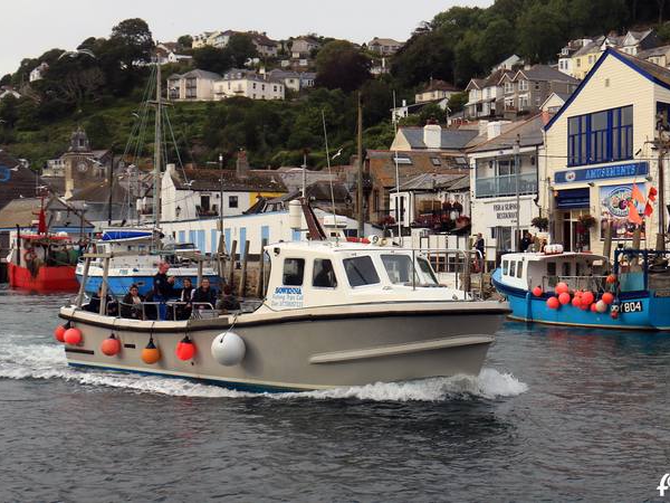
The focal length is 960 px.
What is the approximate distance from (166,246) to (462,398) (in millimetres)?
30577

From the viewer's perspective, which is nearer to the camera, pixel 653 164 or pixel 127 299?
pixel 127 299

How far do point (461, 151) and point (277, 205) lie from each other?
49.3 feet

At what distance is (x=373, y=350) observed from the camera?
721 inches

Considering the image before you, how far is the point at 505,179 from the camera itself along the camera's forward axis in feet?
169

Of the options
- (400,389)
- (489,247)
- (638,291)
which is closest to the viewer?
(400,389)

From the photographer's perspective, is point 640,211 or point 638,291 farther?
point 640,211

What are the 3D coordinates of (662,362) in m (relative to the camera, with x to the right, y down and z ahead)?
(8.81, 2.99, 26.01)

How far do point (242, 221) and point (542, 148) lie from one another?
2190 cm

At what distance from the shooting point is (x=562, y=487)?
45.8 ft

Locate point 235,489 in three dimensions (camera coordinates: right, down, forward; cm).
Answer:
(-145, 345, 1388)

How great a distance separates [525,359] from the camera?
26.7m

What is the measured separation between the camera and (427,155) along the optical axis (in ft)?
234

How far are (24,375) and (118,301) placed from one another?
3620mm

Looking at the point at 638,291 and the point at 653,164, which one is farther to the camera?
the point at 653,164

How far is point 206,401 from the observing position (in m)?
19.5

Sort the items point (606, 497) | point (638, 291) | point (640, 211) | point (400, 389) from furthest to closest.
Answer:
point (640, 211)
point (638, 291)
point (400, 389)
point (606, 497)

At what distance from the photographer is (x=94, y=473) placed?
14.7 m

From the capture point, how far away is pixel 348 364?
18654 millimetres

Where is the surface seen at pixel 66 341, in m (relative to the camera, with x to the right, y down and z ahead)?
(-6.48, 2.17, 22.96)

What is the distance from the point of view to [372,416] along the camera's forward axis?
17774mm

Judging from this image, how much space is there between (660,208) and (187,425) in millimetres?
26047

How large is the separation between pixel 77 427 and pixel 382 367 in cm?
588
